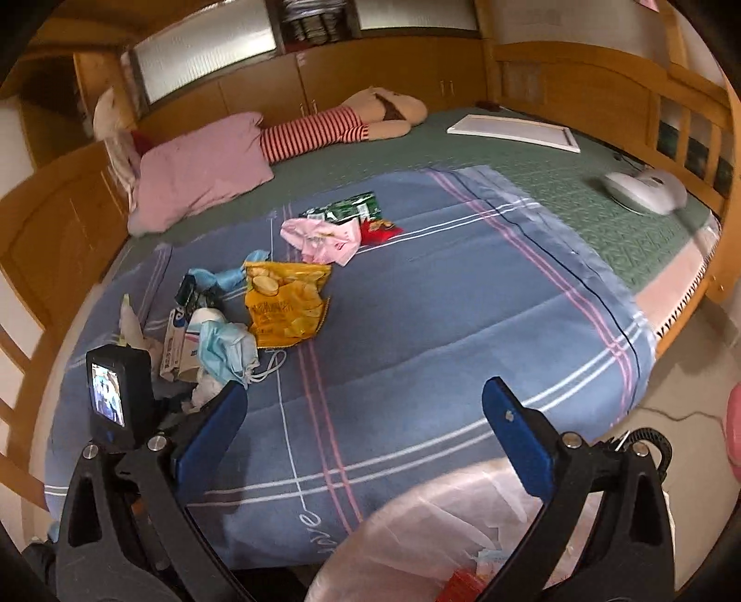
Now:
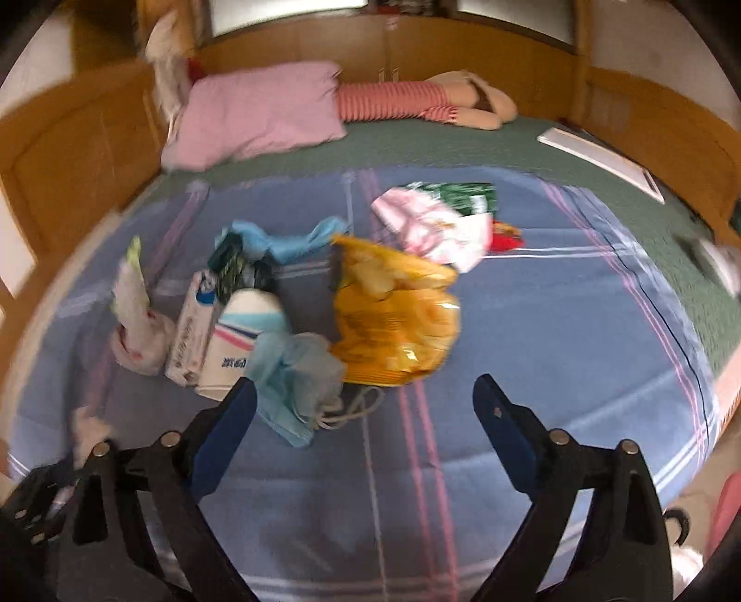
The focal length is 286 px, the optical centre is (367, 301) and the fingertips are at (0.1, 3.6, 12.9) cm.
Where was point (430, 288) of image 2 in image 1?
[302, 280]
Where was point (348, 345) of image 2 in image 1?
[257, 326]
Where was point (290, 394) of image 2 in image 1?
[224, 356]
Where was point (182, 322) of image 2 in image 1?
[166, 342]
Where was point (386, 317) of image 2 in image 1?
[280, 305]
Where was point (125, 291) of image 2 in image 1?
[127, 322]
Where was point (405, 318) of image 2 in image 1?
[290, 303]
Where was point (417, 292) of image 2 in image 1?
[291, 284]
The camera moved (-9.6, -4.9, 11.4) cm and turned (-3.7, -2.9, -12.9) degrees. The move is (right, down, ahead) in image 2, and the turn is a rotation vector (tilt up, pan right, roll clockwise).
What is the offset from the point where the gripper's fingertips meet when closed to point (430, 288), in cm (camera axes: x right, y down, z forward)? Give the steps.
Match in image 1: (302, 280)
Lens distortion: small
Without the rotation = (302, 280) rotated by (3.7, 2.9, 12.9) degrees = (325, 249)
Disparity in x = 325 - 430 = -105 px
Pixels from centre = 325 - 367 = -42 px
Depth = (focal length · move right - pixels from centre · move ahead) / disparity = (286 · (-9.6) - (-42) · 11.4) / (-105) = (-2745.6 - (-478.8)) / (-105) = -2266.8 / (-105) = 21.6 cm
Right of the camera ≈ 4.9 cm
Down from the camera ≈ -0.9 cm
From the fingertips = (right, down, depth) - fingertips = (4.9, -0.9, 21.6) - (0.1, 3.6, 12.9) = (4.8, -4.5, 8.7) cm
Would the fingertips close on that exact spot? no
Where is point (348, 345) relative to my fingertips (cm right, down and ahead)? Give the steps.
Match in image 1: (257, 326)
Lens distortion: too large to triangulate
Estimated depth ≈ 19.5 cm
Right of the camera = (x - centre x) · depth / focal length = (348 - 367) · 19.5 / 286 = -1.3 cm
Down from the camera = (y - centre y) · depth / focal length = (345 - 301) · 19.5 / 286 = 3.0 cm
From the fingertips = (right, down, depth) - fingertips = (-1.3, 3.0, 19.5) - (0.1, 3.6, 12.9) = (-1.4, -0.6, 6.6) cm
Would the fingertips close on that exact spot? no
